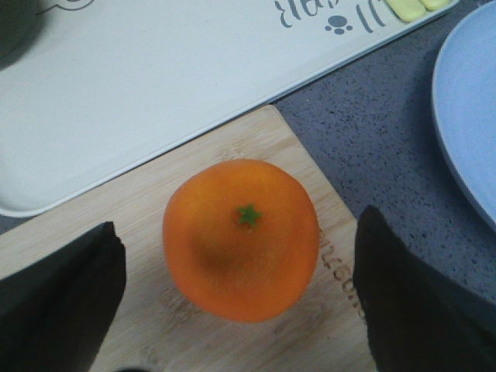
* **the plate at (x=463, y=81) / the orange at (x=240, y=229) distance:** 20.4 centimetres
* **more distant of the orange / the plate at (x=463, y=81):** the plate
* **breadth of the orange:** 6.9 centimetres
